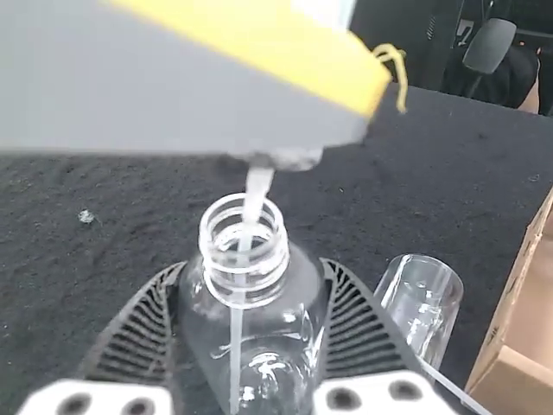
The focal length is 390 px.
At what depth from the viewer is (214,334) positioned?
10.7cm

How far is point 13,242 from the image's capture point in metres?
0.28

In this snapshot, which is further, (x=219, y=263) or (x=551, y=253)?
(x=551, y=253)

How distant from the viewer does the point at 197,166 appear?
32.0cm

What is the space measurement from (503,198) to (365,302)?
227 mm

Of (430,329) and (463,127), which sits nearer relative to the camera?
(430,329)

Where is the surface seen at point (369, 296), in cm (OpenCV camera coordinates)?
(2.6, 2.5, 10.4)

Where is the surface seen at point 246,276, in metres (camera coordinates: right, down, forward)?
(-0.006, 0.018, 0.098)

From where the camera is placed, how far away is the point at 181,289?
0.370 ft

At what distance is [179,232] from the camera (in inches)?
10.82

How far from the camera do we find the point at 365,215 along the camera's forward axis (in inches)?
10.84

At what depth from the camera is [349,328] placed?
0.313 feet

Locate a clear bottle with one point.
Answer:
(244, 260)

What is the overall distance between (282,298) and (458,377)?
0.14 meters

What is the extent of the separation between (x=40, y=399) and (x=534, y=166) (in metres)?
0.34

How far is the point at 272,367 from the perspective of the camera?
0.362 feet

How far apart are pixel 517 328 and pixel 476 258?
4.7 centimetres

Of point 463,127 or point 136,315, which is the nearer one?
point 136,315
